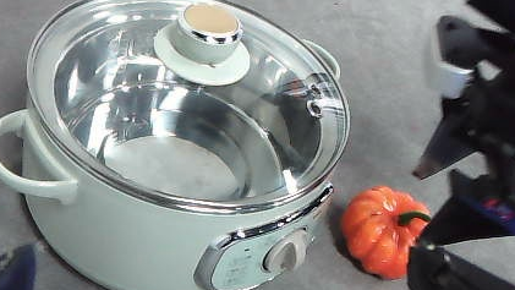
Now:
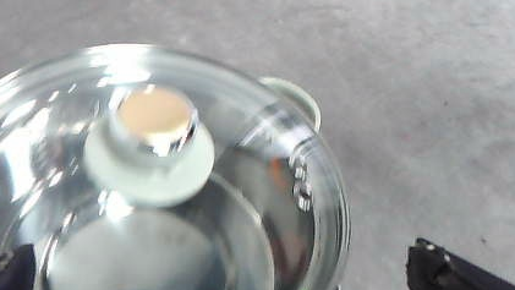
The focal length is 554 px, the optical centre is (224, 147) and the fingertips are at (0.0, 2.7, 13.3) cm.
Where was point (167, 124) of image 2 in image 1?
[218, 29]
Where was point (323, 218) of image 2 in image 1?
[327, 131]
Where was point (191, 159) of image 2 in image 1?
[230, 60]
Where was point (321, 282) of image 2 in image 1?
[316, 172]
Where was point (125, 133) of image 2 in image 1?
[188, 28]
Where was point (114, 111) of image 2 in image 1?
[183, 14]
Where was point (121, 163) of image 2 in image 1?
[181, 54]
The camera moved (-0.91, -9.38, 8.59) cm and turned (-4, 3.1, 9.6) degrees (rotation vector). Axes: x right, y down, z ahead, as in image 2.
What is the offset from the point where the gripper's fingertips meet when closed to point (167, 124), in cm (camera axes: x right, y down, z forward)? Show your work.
Same point in image 1: (218, 29)
Lens distortion: small
Corrected for the turn = (218, 29) rotated by (4, -3.1, -9.6) degrees = (164, -7)
Shift in y = -7 - 124 = -131 px
Pixels from centre = -7 - 147 = -154 px
Depth = (focal length * move down - pixels from centre * move ahead) / shift = (554 * (-9.38) - (-154) * 8.59) / (-131) = (-5196.52 - (-1322.86)) / (-131) = -3873.66 / (-131) = 29.6 cm
Right of the camera = (x - centre x) * depth / focal length = (167 - 224) * 29.6 / 554 = -3.0 cm
Down from the camera = (y - centre y) * depth / focal length = (124 - 147) * 29.6 / 554 = -1.2 cm
Offset = (right, down, depth) - fingertips = (-3.0, -1.2, 29.6) - (0.0, 2.7, 13.3) = (-3.0, -3.9, 16.3) cm
Between the fingers? no
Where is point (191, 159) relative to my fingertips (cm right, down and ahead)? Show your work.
Same point in image 1: (230, 60)
Lens distortion: small
Corrected for the turn = (230, 60) rotated by (4, -3.1, -9.6) degrees = (182, 23)
Shift in y = 23 - 159 = -136 px
Pixels from centre = 23 - 147 = -124 px
Depth = (focal length * move down - pixels from centre * move ahead) / shift = (554 * (-9.38) - (-124) * 8.59) / (-136) = (-5196.52 - (-1065.16)) / (-136) = -4131.36 / (-136) = 30.4 cm
Right of the camera = (x - centre x) * depth / focal length = (191 - 224) * 30.4 / 554 = -1.8 cm
Down from the camera = (y - centre y) * depth / focal length = (159 - 147) * 30.4 / 554 = 0.7 cm
Offset = (right, down, depth) - fingertips = (-1.8, 0.7, 30.4) - (0.0, 2.7, 13.3) = (-1.8, -2.0, 17.1) cm
Between the fingers? no
